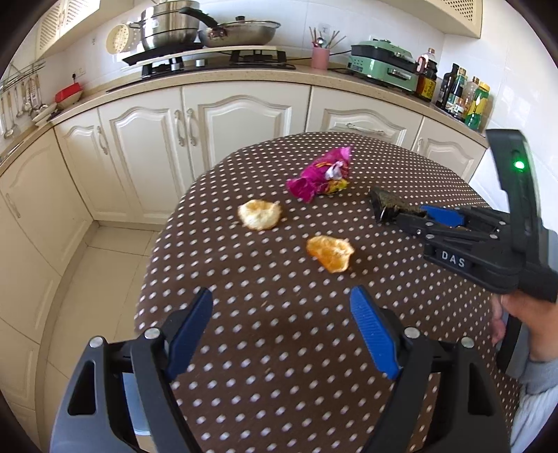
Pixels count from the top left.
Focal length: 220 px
Q: The green appliance near (384, 66) is how far from the pink snack wrapper near (321, 173) (cm)?
A: 71.1 cm.
Q: Between the orange peel near (330, 253) and the pale peel near (260, 214), how far is it (cm)?
A: 6.9 cm.
Q: Is the breadth of the pale peel near (260, 214) smaller than 7 cm?
A: Yes.
Q: What's the range from the camera to the pink snack wrapper near (321, 173) (cm)?
A: 20.8 cm.
Q: Can you tell me whether the orange peel near (330, 253) or the green appliance near (384, 66) is closer to the camera?
A: The orange peel.
